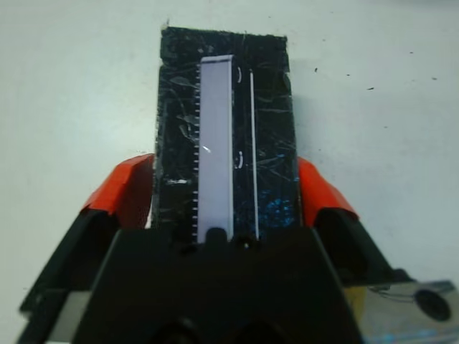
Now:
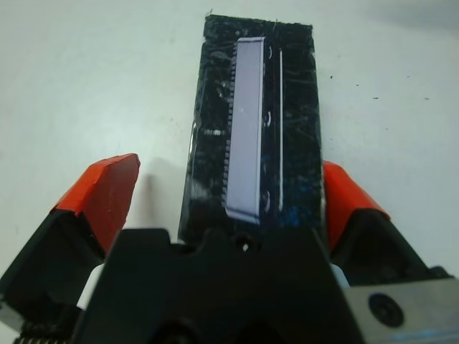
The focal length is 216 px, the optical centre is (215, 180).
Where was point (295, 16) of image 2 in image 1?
out of view
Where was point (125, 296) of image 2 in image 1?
on the gripper
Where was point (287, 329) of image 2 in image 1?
on the gripper
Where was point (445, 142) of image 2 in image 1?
out of view
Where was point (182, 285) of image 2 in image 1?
on the gripper
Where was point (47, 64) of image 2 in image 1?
out of view
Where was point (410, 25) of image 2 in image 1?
out of view
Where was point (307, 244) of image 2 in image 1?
on the gripper
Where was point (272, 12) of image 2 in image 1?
out of view
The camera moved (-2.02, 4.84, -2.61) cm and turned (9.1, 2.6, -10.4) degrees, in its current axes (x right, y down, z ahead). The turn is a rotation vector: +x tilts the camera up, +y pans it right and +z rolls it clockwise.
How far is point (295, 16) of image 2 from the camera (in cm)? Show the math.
Same point in image 1: out of view, so can't triangulate
Depth by eye ≈ 17.2 cm
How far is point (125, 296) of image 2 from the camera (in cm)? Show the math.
Same point in image 1: it moves with the camera, so can't triangulate
Depth by eye ≈ 4.6 cm
